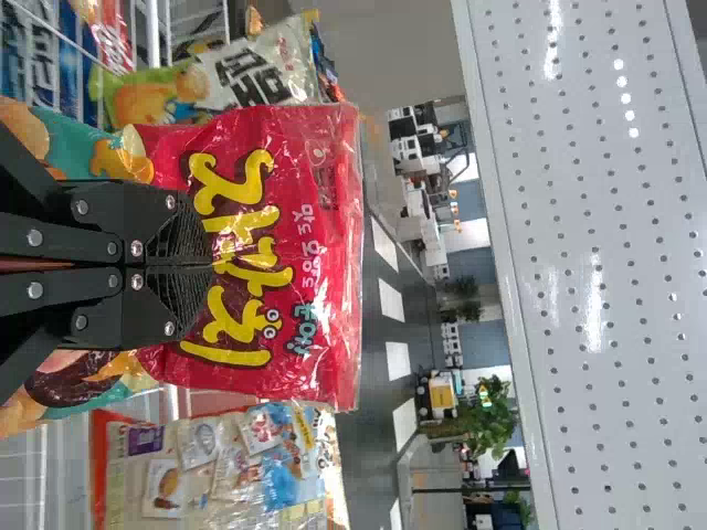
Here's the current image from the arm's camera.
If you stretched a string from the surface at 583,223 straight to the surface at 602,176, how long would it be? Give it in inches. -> 1.8
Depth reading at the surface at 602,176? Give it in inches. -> 14.7
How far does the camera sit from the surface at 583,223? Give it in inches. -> 14.6
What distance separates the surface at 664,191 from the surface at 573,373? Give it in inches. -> 6.7
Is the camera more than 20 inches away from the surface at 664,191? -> No.
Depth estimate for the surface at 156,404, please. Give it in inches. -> 17.0
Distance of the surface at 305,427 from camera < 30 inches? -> Yes.
